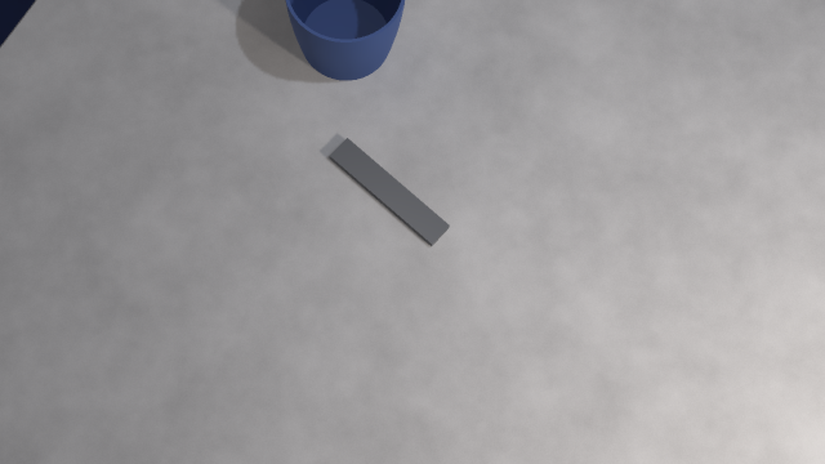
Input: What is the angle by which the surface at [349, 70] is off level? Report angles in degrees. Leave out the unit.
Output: 82
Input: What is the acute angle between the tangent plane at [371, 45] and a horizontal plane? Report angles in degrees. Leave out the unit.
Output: 87
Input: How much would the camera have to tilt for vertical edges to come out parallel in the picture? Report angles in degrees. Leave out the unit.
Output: 72
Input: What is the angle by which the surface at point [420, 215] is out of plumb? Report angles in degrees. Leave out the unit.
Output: 90
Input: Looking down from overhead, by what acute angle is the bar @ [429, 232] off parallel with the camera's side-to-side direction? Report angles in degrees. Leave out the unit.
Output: 42
